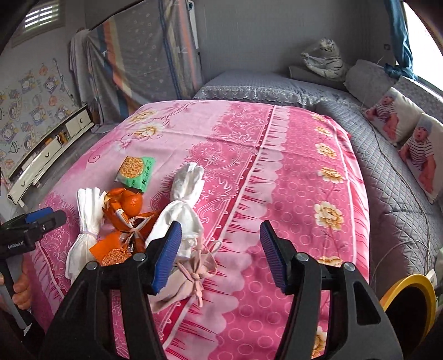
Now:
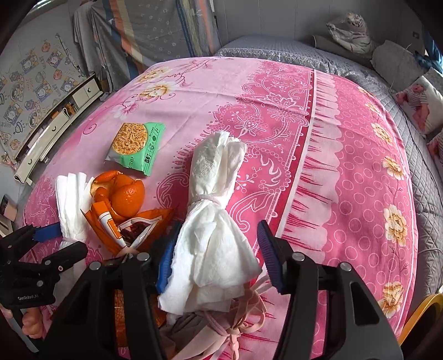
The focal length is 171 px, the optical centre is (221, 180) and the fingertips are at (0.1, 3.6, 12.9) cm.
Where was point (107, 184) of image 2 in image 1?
[116, 197]
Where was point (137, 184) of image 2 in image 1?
[139, 195]
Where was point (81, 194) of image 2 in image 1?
[96, 202]
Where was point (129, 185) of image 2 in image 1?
[134, 195]
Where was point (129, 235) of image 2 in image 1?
[134, 224]
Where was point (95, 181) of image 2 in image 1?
[108, 194]
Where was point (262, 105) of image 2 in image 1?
[224, 142]
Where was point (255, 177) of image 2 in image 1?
[214, 191]
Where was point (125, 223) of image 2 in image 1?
[129, 219]
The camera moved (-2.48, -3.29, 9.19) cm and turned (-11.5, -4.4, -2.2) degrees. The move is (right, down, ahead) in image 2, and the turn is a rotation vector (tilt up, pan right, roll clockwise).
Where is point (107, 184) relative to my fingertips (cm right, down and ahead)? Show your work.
Match in image 1: (116, 197)
Lens distortion: large, but it has little effect on this depth
Corrected for the turn = (116, 197) rotated by (11.5, 4.4, 2.2) degrees = (133, 159)
Disparity in x = 133 - 107 = 26 px
Pixels from centre = 133 - 221 = -88 px
Depth = (focal length · move right - pixels from centre · move ahead) / disparity = (171 · (-2.48) - (-88) · 9.19) / 26 = (-424.08 - (-808.72)) / 26 = 384.64 / 26 = 14.8 cm
Right of the camera ≈ -11.9 cm
Down from the camera ≈ 0.5 cm
From the fingertips = (right, down, depth) - fingertips = (-11.9, 0.5, 14.8) - (0.1, 3.6, 12.9) = (-12.0, -3.1, 1.9) cm
Between the fingers? no
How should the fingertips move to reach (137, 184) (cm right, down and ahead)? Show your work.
Match in image 1: (139, 195)
Lens distortion: small
Corrected for the turn = (139, 195) rotated by (11.5, 4.4, 2.2) degrees = (154, 158)
Disparity in y = 158 - 184 = -26 px
Pixels from centre = 158 - 180 = -22 px
Depth = (focal length · move down - pixels from centre · move ahead) / disparity = (171 · (-3.29) - (-22) · 9.19) / (-26) = (-562.59 - (-202.18)) / (-26) = -360.41 / (-26) = 13.9 cm
Right of the camera ≈ -7.5 cm
Down from the camera ≈ 0.4 cm
From the fingertips = (right, down, depth) - fingertips = (-7.5, 0.4, 13.9) - (0.1, 3.6, 12.9) = (-7.6, -3.2, 1.0) cm
Between the fingers? no
